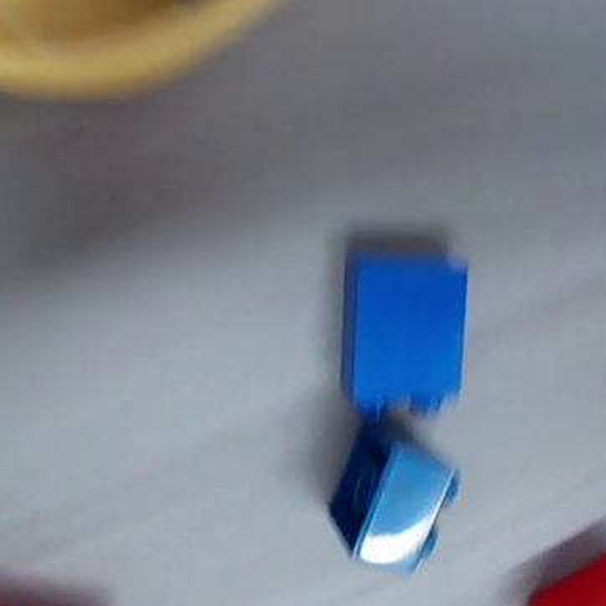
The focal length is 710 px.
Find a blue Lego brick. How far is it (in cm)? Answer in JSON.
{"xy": [400, 300], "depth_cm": 18.7}
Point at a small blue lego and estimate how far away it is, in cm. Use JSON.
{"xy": [392, 491], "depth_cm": 17.7}
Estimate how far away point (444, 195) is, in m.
0.202
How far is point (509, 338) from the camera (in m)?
0.214
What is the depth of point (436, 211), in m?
0.202
